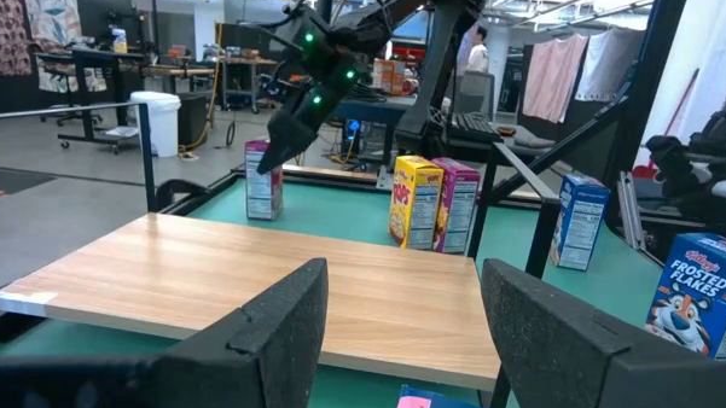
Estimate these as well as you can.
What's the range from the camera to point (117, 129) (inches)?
132.5
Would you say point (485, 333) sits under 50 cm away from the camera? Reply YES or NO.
YES
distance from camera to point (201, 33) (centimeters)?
343.6
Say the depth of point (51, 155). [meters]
2.948
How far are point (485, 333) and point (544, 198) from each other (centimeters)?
13.2
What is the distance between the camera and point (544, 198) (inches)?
8.9
